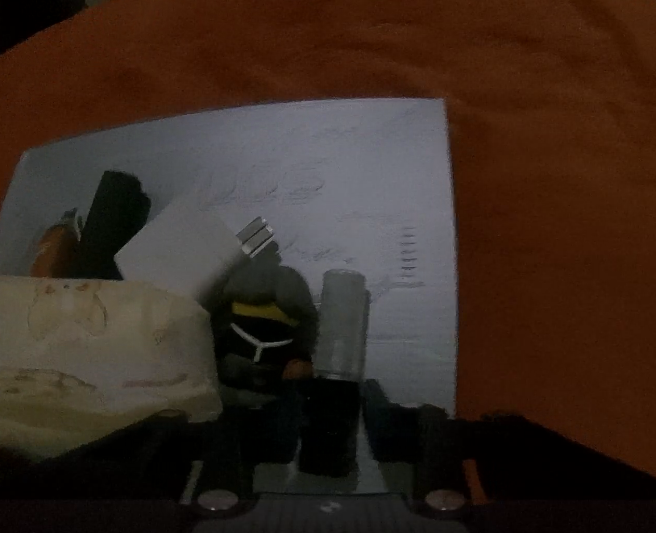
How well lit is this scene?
It is quite dim, with much of the picture in shadow.
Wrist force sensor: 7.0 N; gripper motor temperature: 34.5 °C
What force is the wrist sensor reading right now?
7.0 N
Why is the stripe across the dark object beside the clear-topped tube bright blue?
The stripe on that dark object is actually yellow, not blue.
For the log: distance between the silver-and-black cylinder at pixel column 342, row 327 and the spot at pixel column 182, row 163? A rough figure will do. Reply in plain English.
Approximately 5 in.
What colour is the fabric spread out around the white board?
Orange-brown
